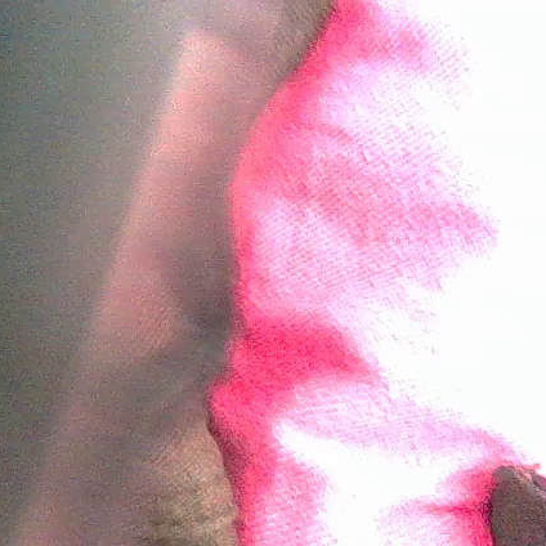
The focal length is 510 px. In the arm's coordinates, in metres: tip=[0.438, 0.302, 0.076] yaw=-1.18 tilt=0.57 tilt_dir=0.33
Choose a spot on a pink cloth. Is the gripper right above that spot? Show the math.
Pink cloth: pixel (338, 388)
Going straight down, the gripper lands at: (248, 489)
Gap right in the image ≈ 0.018 m
Gap up in the image ≈ 0.020 m
Image right, in the arm's axes = (cos(yaw), sin(yaw)) = (cos(-1.18), sin(-1.18)) = (0.381, -0.925)
Image up, in the arm's axes = (-sin(yaw), cos(yaw)) = (0.925, 0.381)
Move = gap right × image right + gap up × image up = 0.018 × (0.381, -0.925) + 0.020 × (0.925, 0.381) = (0.025, -0.009) m
Target = tip + move = (0.438, 0.302) + (0.025, -0.009) = (0.463, 0.293) m
Distance to move = √(0.025² + (-0.009)²) = 0.027 m
Lined up (within 0.02 m)? 0.027 ≥ 0.02, so no
